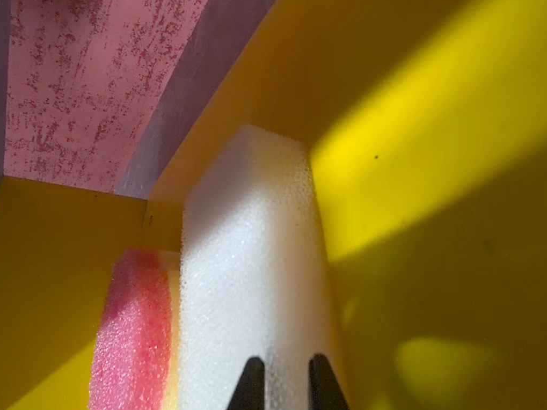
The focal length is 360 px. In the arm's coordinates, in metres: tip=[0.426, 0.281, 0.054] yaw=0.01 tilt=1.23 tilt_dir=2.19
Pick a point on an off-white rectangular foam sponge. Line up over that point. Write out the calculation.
Off-white rectangular foam sponge: at (256, 307)
Spot straight below the gripper: (281, 377)
Gap right in the picture ≈ -0.009 m
Gap up in the picture ≈ 0.016 m
Picture right, in the arm's axes = (cos(yaw), sin(yaw)) = (cos(0.01), sin(0.01)) = (1.000, 0.010)
Picture up, in the arm's axes = (-sin(yaw), cos(yaw)) = (-0.010, 1.000)
Move = gap right · picture right + gap up · picture up = -0.009 · (1.000, 0.010) + 0.016 · (-0.010, 1.000) = (-0.009, 0.016) m
Goal = tip + move = (0.426, 0.281) + (-0.009, 0.016) = (0.417, 0.297) m
Distance to move = √((-0.009)² + 0.016²) = 0.018 m
Lined up before moving (within 0.02 m)? 0.018 < 0.02, so yes
